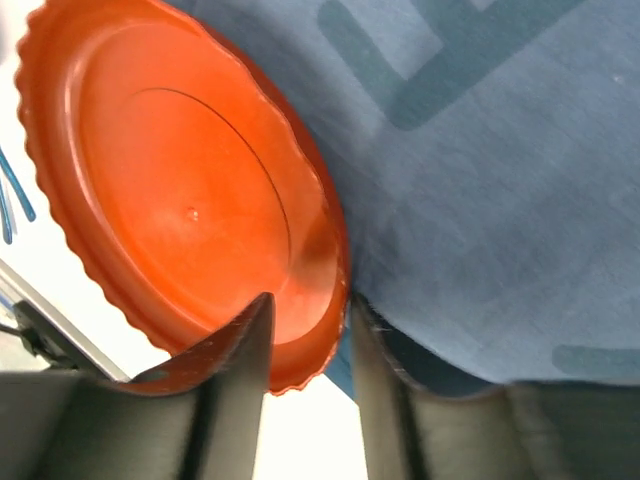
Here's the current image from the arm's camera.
Query: Estimate, in the real 3D scene, the distance from pixel 109,418 to pixel 171,111. A rough figure will do. Reply in plain English.
Result: The distance of pixel 109,418 from pixel 171,111 is about 14 cm.
Query: what's the real distance pixel 404,171 to pixel 569,302
A rough figure will do. Reply in plain English.
Result: The actual distance between pixel 404,171 and pixel 569,302 is close to 6 cm.
Query: Out of pixel 252,386 and pixel 558,363, which one is the farther away? Reply in plain English.
Result: Depth comparison of pixel 252,386 and pixel 558,363: the farther is pixel 558,363.
Query: Can you tell how far pixel 404,171 is from the camera? A rough figure will do. Reply in plain English.
Result: The range from the camera to pixel 404,171 is 11 cm.
Query: what is distance of pixel 171,111 to the camera
A rough figure will do. Reply in plain English.
Result: The range from the camera to pixel 171,111 is 15 cm.
Query: Measure the straight-line distance from pixel 558,363 to pixel 305,461. A rough figure will do. Reply in plain English.
Result: distance from pixel 558,363 to pixel 305,461 is roughly 18 cm
Query: Give me the depth of pixel 305,461. A rough figure will do. Reply in plain English.
Result: Pixel 305,461 lies at roughly 24 cm from the camera.
